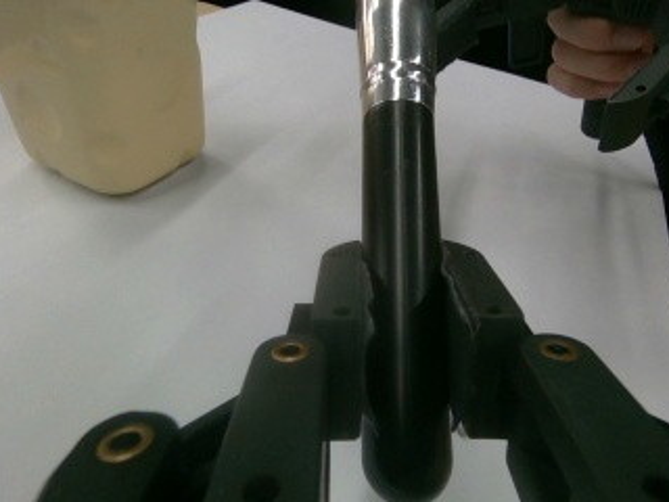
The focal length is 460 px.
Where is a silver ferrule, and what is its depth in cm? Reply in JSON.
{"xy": [400, 61], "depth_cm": 8.6}
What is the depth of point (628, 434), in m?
0.053
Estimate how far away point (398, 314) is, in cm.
8.0
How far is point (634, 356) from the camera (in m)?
0.227
